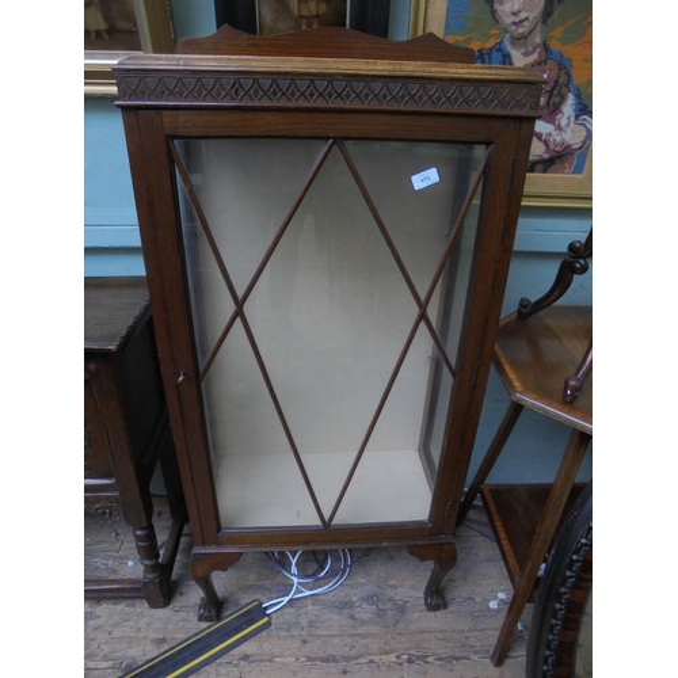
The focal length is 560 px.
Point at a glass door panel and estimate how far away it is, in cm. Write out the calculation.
Location: (327, 319)
Endpoints: (322, 522), (332, 140)
Size in the image = √((332 - 322)² + (522 - 140)²) = 382 px
True size ≈ 68.8 cm
Distance from the camera = focal length × true size / size in the image = 560 × 68.8 / 382 = 100.9 cm
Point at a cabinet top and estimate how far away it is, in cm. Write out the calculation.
Location: (326, 75)
Endpoints: (114, 67), (541, 83)
Size in the image = √((541 - 114)² + (83 - 67)²) = 427 px
True size ≈ 61.8 cm
Distance from the camera = focal length × true size / size in the image = 560 × 61.8 / 427 = 81.0 cm
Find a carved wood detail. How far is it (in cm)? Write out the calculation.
Location: (324, 91)
Endpoints: (121, 87), (536, 99)
Size in the image = √((536 - 121)² + (99 - 87)²) = 415 px
True size ≈ 60.1 cm
Distance from the camera = focal length × true size / size in the image = 560 × 60.1 / 415 = 81.1 cm
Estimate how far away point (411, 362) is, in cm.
107.1
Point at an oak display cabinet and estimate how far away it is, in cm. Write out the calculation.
Location: (323, 280)
Endpoints: (323, 544), (327, 31)
Size in the image = √((327 - 323)² + (544 - 31)²) = 513 px
True size ≈ 87.6 cm
Distance from the camera = focal length × true size / size in the image = 560 × 87.6 / 513 = 95.6 cm
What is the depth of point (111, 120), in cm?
117.6
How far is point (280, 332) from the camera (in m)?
1.031
